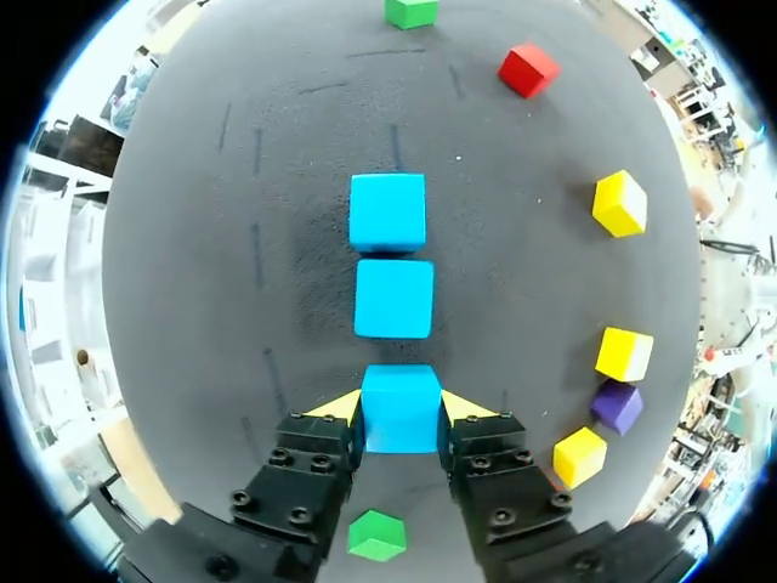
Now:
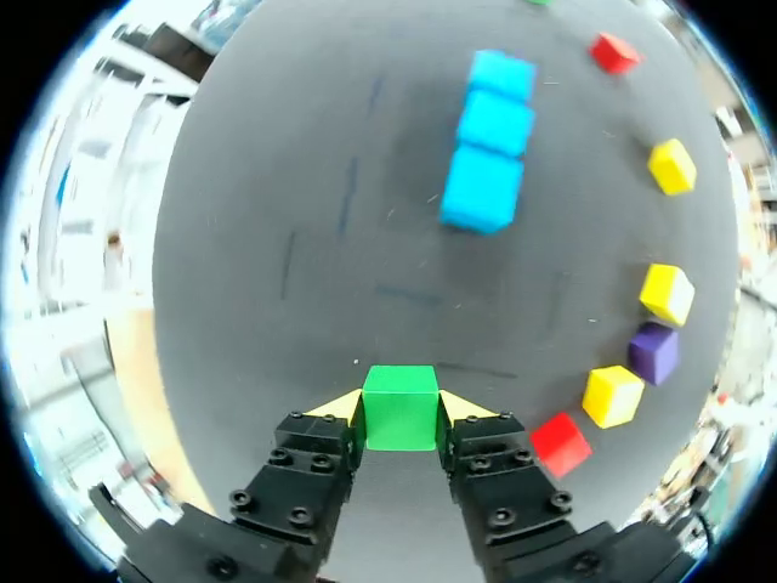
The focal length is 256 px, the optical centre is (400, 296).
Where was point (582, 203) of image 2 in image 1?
[517, 314]
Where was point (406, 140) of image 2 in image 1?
[307, 314]
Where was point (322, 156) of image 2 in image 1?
[235, 344]
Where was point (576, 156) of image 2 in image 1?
[505, 257]
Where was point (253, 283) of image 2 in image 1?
[231, 457]
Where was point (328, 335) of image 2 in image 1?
hidden
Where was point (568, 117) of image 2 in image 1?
[490, 202]
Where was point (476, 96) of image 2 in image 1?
[364, 267]
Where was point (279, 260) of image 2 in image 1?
[244, 441]
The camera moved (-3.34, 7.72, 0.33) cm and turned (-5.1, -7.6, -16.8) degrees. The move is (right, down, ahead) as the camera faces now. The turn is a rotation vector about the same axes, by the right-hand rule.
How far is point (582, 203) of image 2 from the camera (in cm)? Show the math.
Match in image 1: (517, 314)
Lens distortion: too large to triangulate
Estimated depth ≈ 12.0 cm
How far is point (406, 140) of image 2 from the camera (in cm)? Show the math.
Match in image 1: (307, 314)
Lens distortion: too large to triangulate
Estimated depth ≈ 12.9 cm
